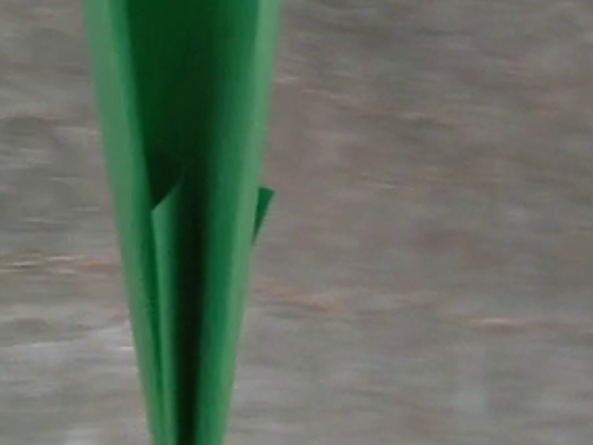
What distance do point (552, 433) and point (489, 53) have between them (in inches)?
4.50

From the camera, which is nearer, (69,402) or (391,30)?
(69,402)

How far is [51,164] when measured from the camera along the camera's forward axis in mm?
198

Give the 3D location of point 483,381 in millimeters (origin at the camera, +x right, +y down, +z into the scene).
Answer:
(53, 46, 247)

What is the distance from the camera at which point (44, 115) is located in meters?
0.197

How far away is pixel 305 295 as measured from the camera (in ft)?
0.738

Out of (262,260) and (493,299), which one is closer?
(262,260)

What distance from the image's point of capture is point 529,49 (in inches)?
9.87

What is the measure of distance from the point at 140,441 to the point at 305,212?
7.4 centimetres

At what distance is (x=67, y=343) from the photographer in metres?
0.201

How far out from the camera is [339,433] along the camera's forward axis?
230mm

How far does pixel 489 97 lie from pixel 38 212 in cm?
13.4

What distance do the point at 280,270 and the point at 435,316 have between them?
0.049 metres

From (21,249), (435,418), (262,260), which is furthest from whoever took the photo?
(435,418)

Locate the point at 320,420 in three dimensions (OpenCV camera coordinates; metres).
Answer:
(0.006, 0.054, 0.227)

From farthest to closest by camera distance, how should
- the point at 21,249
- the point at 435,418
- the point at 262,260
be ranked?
the point at 435,418 → the point at 262,260 → the point at 21,249

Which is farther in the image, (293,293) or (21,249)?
(293,293)

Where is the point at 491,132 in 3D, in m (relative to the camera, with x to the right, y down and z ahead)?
(0.056, -0.027, 0.246)

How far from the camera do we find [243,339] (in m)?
0.218

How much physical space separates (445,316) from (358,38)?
83 millimetres

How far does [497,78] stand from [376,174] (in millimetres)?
49

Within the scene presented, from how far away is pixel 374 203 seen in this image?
23.2 cm

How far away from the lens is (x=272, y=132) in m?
0.220
